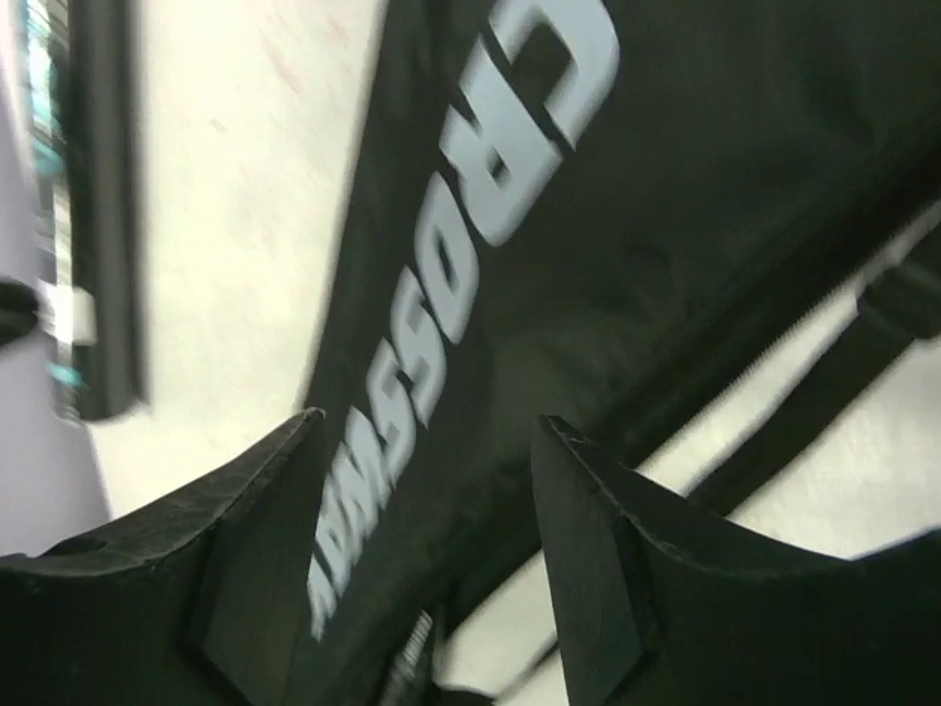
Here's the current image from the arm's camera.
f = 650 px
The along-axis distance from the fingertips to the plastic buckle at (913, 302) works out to 39 mm.
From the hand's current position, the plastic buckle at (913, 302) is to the right.
